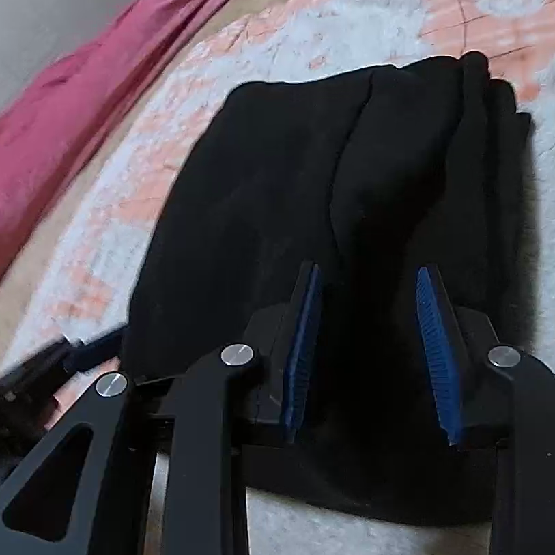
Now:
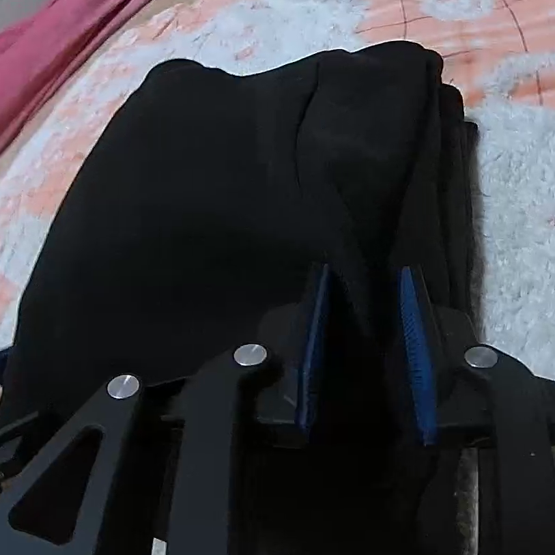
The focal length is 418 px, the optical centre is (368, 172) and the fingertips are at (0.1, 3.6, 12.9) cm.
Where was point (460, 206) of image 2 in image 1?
[511, 192]
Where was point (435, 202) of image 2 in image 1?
[480, 192]
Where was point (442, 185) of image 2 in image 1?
[491, 175]
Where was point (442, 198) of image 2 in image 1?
[491, 186]
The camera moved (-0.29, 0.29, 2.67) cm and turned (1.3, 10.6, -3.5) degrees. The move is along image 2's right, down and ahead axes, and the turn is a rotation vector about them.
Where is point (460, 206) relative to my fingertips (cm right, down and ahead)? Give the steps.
Match in image 1: (511, 192)
Lens distortion: too large to triangulate
Depth by eye ≈ 15.9 cm
Right of the camera = (x − centre x) × depth / focal length = (460 − 368) × 15.9 / 418 = 3.5 cm
Down from the camera = (y − centre y) × depth / focal length = (206 − 172) × 15.9 / 418 = 1.3 cm
From the fingertips = (right, down, depth) − fingertips = (3.5, 1.3, 15.9) − (0.1, 3.6, 12.9) = (3.4, -2.3, 3.0) cm
Between the fingers? no
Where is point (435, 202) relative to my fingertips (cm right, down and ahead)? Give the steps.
Match in image 1: (480, 192)
Lens distortion: too large to triangulate
Depth by eye ≈ 14.2 cm
Right of the camera = (x − centre x) × depth / focal length = (435 − 368) × 14.2 / 418 = 2.3 cm
Down from the camera = (y − centre y) × depth / focal length = (202 − 172) × 14.2 / 418 = 1.0 cm
From the fingertips = (right, down, depth) − fingertips = (2.3, 1.0, 14.2) − (0.1, 3.6, 12.9) = (2.2, -2.6, 1.3) cm
Between the fingers? no
